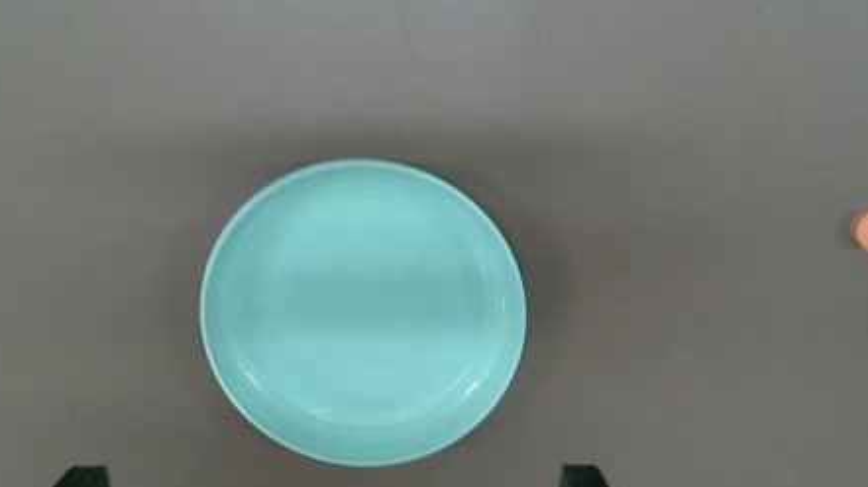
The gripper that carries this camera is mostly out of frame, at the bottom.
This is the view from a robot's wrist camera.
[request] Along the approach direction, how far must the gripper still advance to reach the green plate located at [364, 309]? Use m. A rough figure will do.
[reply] Approximately 0.32 m
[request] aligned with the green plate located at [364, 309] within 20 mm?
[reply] No
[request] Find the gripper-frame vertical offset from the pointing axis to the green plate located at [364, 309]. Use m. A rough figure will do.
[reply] 0.04 m down
